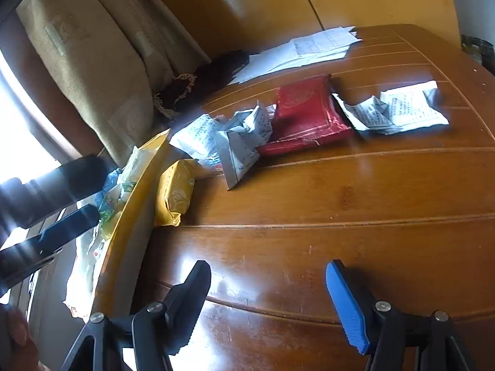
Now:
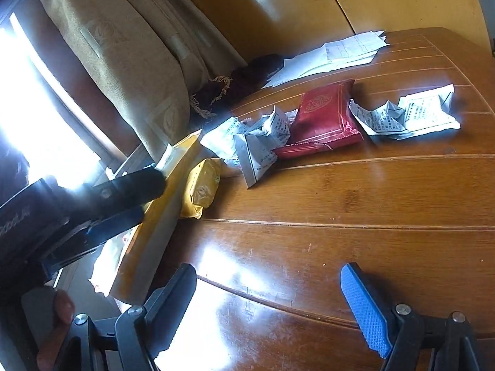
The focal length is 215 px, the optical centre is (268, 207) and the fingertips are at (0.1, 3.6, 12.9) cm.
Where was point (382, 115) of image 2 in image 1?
[370, 110]
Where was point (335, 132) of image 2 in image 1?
[322, 127]
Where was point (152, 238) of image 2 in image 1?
[127, 251]
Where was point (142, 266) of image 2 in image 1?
[120, 283]
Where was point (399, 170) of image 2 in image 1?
[391, 165]
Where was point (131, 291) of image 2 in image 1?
[112, 311]
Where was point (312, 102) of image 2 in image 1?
[292, 97]
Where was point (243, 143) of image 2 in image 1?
[225, 141]
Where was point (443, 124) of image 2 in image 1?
[431, 119]
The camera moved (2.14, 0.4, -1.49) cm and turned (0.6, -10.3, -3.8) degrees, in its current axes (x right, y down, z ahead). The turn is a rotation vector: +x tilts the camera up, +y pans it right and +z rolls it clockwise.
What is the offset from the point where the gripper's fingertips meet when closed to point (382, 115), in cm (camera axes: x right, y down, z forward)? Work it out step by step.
In image 1: (370, 110)
Lens distortion: large, but it has little effect on this depth
With the camera's turn undone = (370, 110) rotated by (-0.6, 10.3, 3.8) degrees = (429, 111)
Parallax in x = 429 - 382 = 47 px
Pixels from centre = 429 - 268 = 161 px
Depth = (focal length × move right - pixels from centre × move ahead) / parallax = (215 × 2.14 - 161 × (-1.49)) / 47 = (460.1 - (-239.89)) / 47 = 699.99 / 47 = 14.9 cm
Right of the camera ≈ 9.5 cm
Down from the camera ≈ -7.6 cm
Offset = (right, down, depth) - fingertips = (9.5, -7.6, 14.9) - (0.1, 3.6, 12.9) = (9.4, -11.2, 2.0) cm
Would the fingertips close on that exact spot? no
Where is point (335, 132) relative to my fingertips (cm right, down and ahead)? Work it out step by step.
In image 1: (322, 127)
Lens distortion: small
With the camera's turn undone = (322, 127) rotated by (-0.6, 10.3, 3.8) degrees = (371, 130)
Parallax in x = 371 - 335 = 36 px
Pixels from centre = 371 - 268 = 103 px
Depth = (focal length × move right - pixels from centre × move ahead) / parallax = (215 × 2.14 - 103 × (-1.49)) / 36 = (460.1 - (-153.47)) / 36 = 613.57 / 36 = 17.0 cm
Right of the camera ≈ 5.7 cm
Down from the camera ≈ -6.4 cm
Offset = (right, down, depth) - fingertips = (5.7, -6.4, 17.0) - (0.1, 3.6, 12.9) = (5.6, -10.0, 4.1) cm
Would the fingertips close on that exact spot? no
